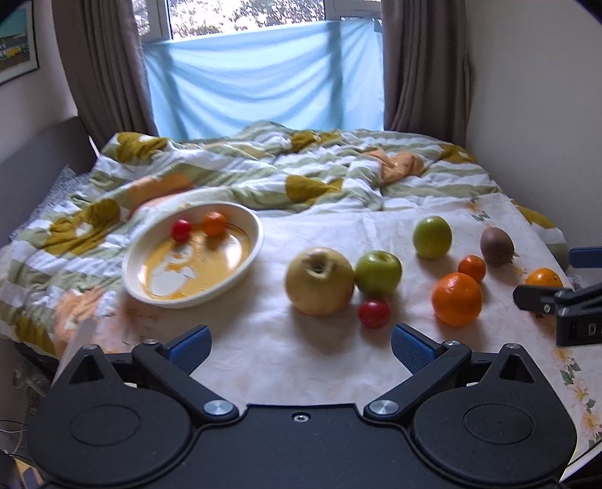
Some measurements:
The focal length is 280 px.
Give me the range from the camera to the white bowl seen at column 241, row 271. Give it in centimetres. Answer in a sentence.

The distance from the camera to the white bowl seen at column 241, row 271 is 29.0 centimetres.

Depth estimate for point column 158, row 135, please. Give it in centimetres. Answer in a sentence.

From the lens, point column 158, row 135 is about 129.0 centimetres away.

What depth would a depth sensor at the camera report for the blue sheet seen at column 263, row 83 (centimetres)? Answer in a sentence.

As far as I can tell, the blue sheet seen at column 263, row 83 is 123.7 centimetres from the camera.

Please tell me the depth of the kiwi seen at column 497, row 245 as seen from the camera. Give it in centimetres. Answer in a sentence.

The kiwi seen at column 497, row 245 sits 29.2 centimetres from the camera.

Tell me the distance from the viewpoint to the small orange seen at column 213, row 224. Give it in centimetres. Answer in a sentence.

The photo places the small orange seen at column 213, row 224 at a depth of 36.7 centimetres.

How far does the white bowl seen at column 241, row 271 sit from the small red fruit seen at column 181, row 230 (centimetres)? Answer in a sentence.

The 3D distance between the small red fruit seen at column 181, row 230 and the white bowl seen at column 241, row 271 comes to 14.5 centimetres.

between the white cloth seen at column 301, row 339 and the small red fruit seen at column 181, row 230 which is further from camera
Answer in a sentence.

Between the white cloth seen at column 301, row 339 and the small red fruit seen at column 181, row 230, the greater distance from the camera belongs to the small red fruit.

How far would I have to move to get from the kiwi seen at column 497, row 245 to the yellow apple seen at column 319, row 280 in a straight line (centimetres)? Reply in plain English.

Straight-line distance, the kiwi seen at column 497, row 245 to the yellow apple seen at column 319, row 280: 23.9 centimetres.

